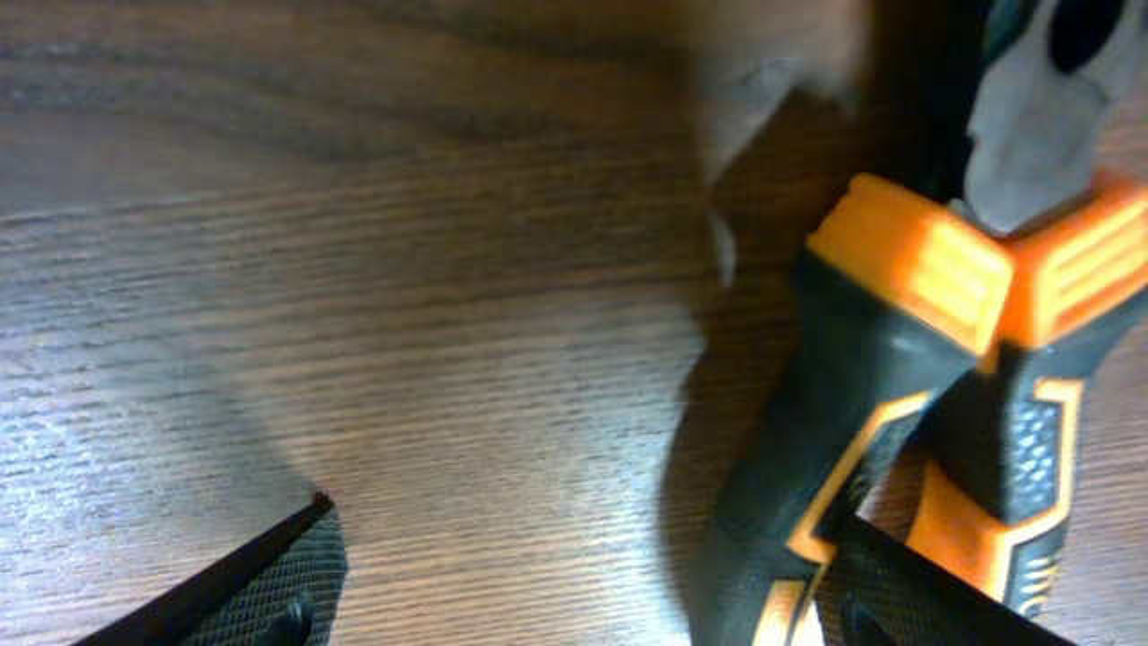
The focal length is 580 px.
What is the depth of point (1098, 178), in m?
0.06
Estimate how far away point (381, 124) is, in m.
0.07
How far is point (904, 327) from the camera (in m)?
0.06
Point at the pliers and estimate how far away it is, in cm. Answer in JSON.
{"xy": [971, 271], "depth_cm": 6.2}
